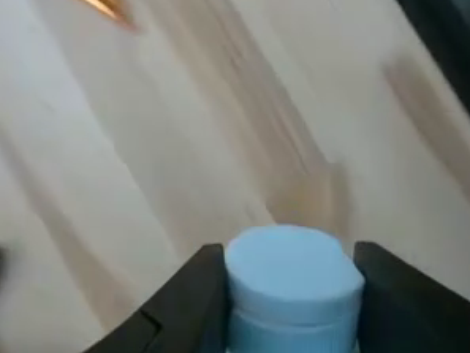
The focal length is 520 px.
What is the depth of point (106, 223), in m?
0.231
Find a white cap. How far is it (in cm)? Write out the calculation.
Pixel: (295, 274)
Opposite edges: (231, 313), (358, 313)
Apparent size = 358 - 231 = 127 px
Real size: about 2.2 cm
Distance from the camera = focal length * real size / apparent size = 520 * 2.2 / 127 = 9.0 cm
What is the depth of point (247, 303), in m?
0.087
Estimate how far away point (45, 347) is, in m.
0.230
